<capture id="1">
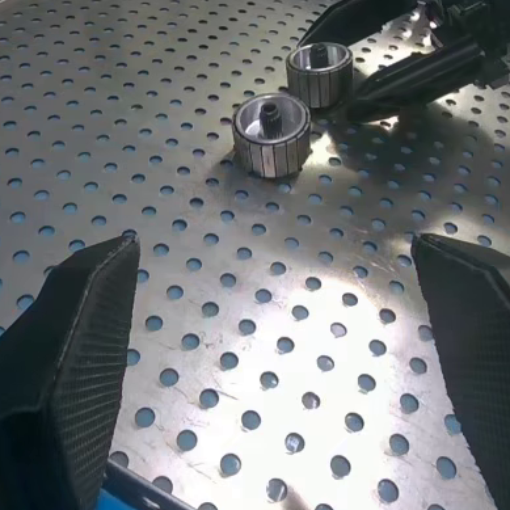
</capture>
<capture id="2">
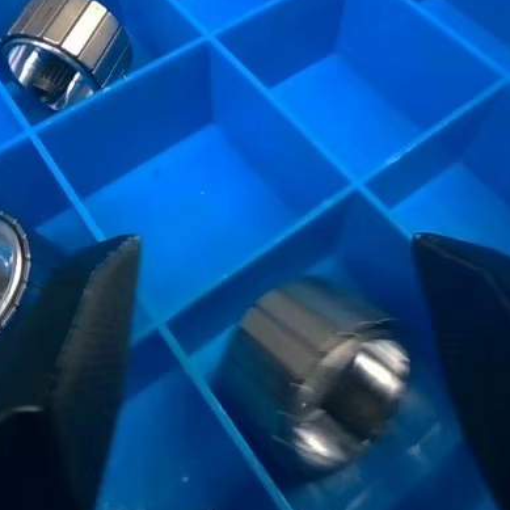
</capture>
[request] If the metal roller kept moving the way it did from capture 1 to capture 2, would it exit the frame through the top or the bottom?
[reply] The bottom.
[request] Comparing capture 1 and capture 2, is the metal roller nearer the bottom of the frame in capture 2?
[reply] Yes.
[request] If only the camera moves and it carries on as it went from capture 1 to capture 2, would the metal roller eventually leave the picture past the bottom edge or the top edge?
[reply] The bottom edge.
